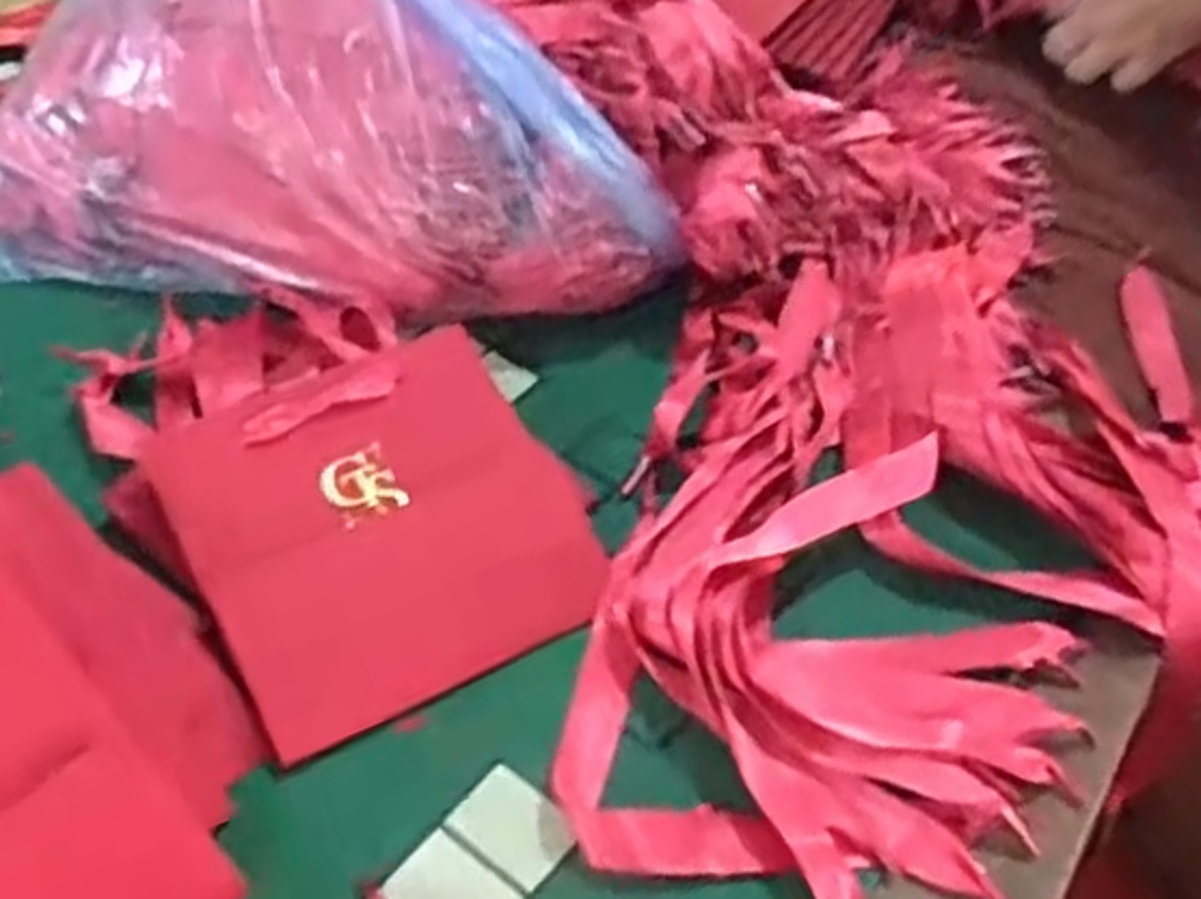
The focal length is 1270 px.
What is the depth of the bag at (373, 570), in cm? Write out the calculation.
Opposite edges: (224, 642), (572, 475)
True size ≈ 14.9 cm
Size in pixels = √((572 - 224)² + (642 - 475)²) = 386 px
Depth = focal length × true size / size in pixels = 1270 × 14.9 / 386 = 49.0 cm
